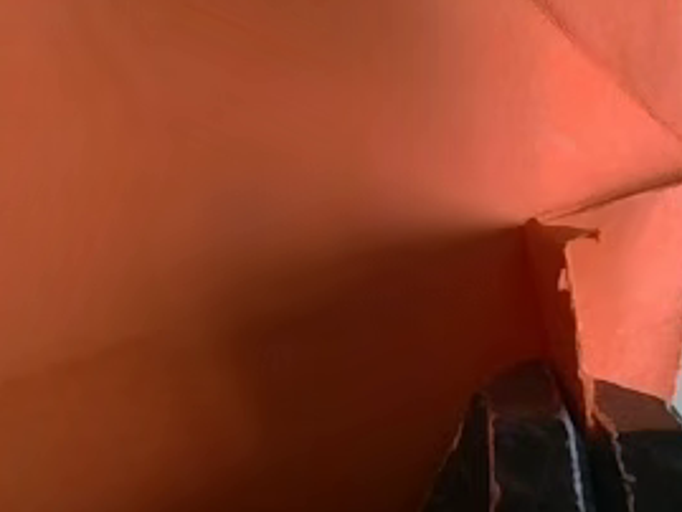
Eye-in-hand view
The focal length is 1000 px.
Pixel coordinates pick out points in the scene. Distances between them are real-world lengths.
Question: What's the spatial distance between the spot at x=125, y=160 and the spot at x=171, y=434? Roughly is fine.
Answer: 24mm

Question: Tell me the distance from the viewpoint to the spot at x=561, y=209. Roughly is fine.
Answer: 111mm

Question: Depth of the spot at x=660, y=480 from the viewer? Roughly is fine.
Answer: 70mm

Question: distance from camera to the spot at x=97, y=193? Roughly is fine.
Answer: 89mm

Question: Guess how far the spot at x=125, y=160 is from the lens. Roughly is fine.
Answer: 90mm

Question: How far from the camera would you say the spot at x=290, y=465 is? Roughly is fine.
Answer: 89mm

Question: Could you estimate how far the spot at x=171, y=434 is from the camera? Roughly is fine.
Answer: 86mm

